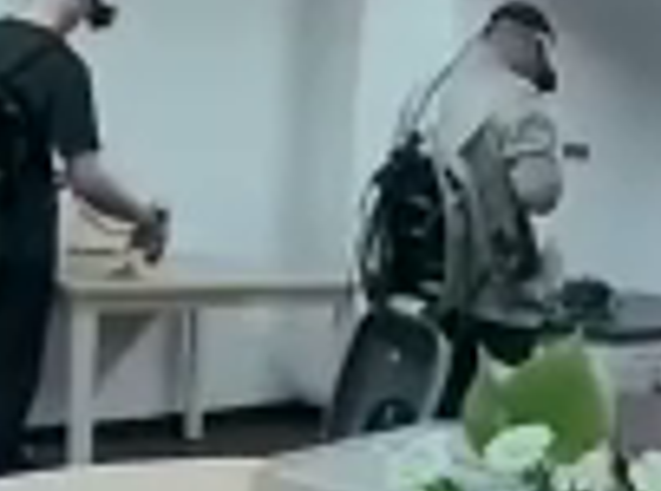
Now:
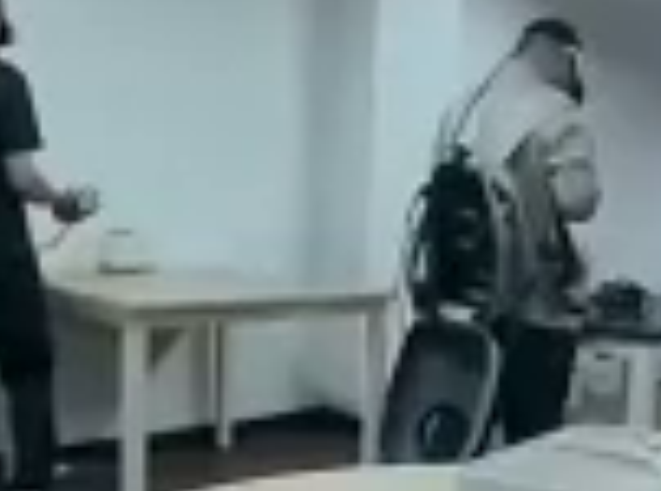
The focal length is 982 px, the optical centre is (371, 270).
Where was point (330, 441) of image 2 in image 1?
[300, 435]
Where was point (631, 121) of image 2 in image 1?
[631, 120]
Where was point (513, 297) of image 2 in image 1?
[465, 290]
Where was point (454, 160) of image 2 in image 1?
[407, 146]
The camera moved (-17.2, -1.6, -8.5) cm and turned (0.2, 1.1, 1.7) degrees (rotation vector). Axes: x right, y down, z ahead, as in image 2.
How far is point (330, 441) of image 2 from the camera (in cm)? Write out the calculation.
In image 1: (300, 435)
Lens distortion: small
Without the rotation = (300, 435) rotated by (-0.2, -1.1, -1.7) degrees = (286, 441)
Disparity in x = 286 - 330 = -44 px
Pixels from centre = 286 - 371 = -85 px
Depth = (focal length × move right - pixels from centre × move ahead) / disparity = (982 × (-17.2) - (-85) × (-8.5)) / (-44) = (-16890.4 - 722.5) / (-44) = -17612.9 / (-44) = 400.3 cm
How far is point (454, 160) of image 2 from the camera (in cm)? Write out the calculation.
In image 1: (407, 146)
Lens distortion: small
Without the rotation = (407, 146) rotated by (-0.2, -1.1, -1.7) degrees = (384, 149)
Disparity in x = 384 - 454 = -70 px
Pixels from centre = 384 - 371 = 13 px
Depth = (focal length × move right - pixels from centre × move ahead) / disparity = (982 × (-17.2) - 13 × (-8.5)) / (-70) = (-16890.4 - (-110.5)) / (-70) = -16779.9 / (-70) = 239.7 cm
